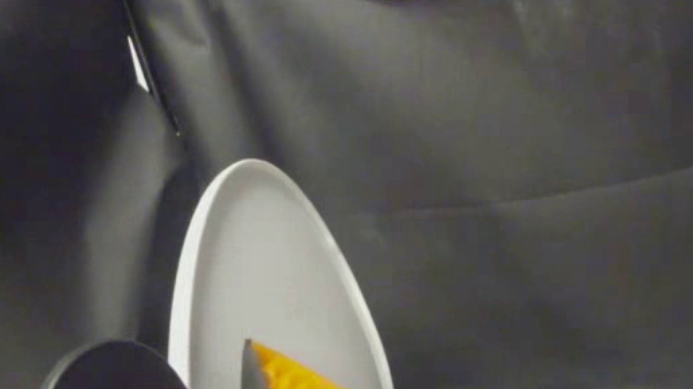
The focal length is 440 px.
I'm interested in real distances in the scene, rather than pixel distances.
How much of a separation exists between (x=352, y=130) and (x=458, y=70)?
181mm

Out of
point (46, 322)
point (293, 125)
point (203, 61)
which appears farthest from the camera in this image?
point (293, 125)

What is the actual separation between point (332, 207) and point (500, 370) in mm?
446

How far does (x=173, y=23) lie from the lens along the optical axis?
0.507 meters

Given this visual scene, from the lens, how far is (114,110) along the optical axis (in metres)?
0.449

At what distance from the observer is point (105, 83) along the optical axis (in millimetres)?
440

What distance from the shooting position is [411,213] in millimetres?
634

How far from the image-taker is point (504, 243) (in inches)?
24.92

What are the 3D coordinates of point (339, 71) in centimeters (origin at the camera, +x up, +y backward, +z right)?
(19.2, -59.2, -0.2)

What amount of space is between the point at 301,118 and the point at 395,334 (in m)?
0.410

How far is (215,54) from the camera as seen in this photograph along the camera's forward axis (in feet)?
1.731

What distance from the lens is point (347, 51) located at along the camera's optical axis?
22.97 inches

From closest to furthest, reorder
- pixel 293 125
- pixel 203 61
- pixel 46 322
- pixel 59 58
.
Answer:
1. pixel 46 322
2. pixel 59 58
3. pixel 203 61
4. pixel 293 125

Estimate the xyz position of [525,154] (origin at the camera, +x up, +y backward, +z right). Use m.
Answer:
(0.060, -0.601, 0.266)

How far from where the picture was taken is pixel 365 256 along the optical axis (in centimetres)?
65.5

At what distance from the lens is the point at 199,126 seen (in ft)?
1.735

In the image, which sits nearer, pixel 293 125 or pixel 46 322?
pixel 46 322

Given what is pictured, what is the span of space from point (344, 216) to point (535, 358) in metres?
0.451

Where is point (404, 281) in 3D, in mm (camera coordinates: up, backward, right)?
(-147, -659, 95)

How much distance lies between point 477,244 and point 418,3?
0.393 metres

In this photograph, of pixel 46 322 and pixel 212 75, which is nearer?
pixel 46 322

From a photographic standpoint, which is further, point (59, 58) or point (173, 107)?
point (173, 107)

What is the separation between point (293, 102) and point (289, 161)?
96mm
